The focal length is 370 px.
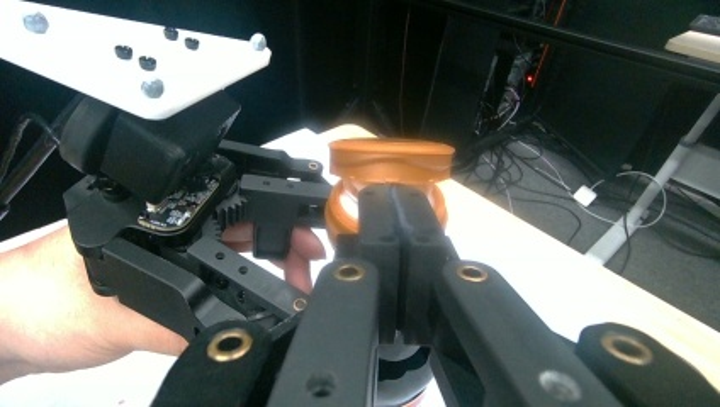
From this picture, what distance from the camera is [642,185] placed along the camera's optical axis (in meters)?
1.490

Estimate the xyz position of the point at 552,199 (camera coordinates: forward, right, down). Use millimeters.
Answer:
(1603, 843, -17)

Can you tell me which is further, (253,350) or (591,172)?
(591,172)

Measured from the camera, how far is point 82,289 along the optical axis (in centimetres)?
14.2

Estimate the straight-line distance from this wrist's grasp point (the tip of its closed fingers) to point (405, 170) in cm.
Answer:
1.8

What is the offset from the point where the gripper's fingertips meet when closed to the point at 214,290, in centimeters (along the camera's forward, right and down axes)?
(2.5, -6.3, 2.6)

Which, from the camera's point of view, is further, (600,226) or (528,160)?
(528,160)

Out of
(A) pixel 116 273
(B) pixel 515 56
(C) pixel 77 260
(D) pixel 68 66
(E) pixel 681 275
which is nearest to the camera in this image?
(D) pixel 68 66

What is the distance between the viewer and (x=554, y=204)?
5.193 feet

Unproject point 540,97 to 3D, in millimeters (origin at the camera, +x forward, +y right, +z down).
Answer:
(1849, 913, -532)

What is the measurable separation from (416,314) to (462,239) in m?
0.377

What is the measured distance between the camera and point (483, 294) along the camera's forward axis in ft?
0.210

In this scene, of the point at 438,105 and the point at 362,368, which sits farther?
the point at 438,105

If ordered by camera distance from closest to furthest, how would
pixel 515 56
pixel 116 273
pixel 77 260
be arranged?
pixel 116 273, pixel 77 260, pixel 515 56

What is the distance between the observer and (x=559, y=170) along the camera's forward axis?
1.760 m

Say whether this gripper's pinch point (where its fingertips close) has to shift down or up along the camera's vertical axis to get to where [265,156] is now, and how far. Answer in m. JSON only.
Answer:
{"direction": "up", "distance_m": 0.028}

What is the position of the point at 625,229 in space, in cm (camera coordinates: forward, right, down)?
(141.1, 102.6, 10.3)

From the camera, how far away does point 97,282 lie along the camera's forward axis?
133 millimetres

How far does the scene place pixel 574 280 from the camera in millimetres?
413

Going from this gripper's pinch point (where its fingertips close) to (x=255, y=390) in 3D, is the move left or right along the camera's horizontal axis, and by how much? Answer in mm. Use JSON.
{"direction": "left", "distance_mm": 24}

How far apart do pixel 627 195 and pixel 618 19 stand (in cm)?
72.1

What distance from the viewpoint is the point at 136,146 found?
0.366 ft

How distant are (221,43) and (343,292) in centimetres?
10.1

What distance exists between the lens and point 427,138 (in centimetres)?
171.5

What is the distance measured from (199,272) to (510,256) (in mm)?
376

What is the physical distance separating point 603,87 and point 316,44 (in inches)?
47.40

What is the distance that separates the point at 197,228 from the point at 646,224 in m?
1.771
